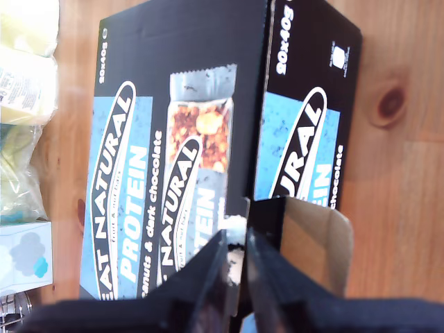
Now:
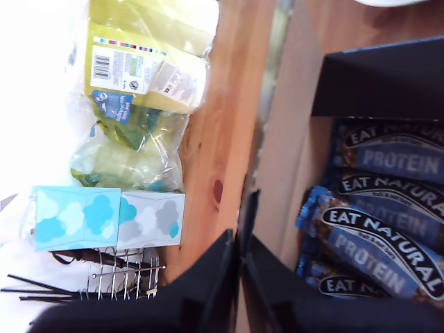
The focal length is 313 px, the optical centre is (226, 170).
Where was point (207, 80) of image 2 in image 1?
[57, 83]
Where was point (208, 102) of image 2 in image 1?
[61, 108]
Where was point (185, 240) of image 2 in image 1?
[57, 277]
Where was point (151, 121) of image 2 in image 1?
out of view
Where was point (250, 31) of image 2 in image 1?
[90, 20]
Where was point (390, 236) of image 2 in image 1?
moved
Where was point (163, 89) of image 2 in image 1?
out of view
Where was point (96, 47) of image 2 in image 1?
out of view
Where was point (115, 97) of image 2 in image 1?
out of view
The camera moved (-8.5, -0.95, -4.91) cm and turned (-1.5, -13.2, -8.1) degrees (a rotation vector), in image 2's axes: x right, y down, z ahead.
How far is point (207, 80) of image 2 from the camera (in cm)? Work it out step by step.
Match in image 1: (57, 83)
Lens distortion: small
Corrected for the turn = (57, 83) rotated by (1.5, 13.2, 8.1) degrees = (153, 65)
Shift in x = 153 − 207 = -54 px
Pixels from centre = 153 − 226 = -73 px
Depth = (focal length × move right − pixels from centre × move ahead) ÷ shift = (313 × (-8.5) − (-73) × (-4.91)) ÷ (-54) = (-2660.5 − 358.43) ÷ (-54) = -3018.93 ÷ (-54) = 55.9 cm
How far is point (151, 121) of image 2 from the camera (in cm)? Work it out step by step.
Match in image 1: out of view, so can't triangulate
Estimated depth ≈ 55.6 cm
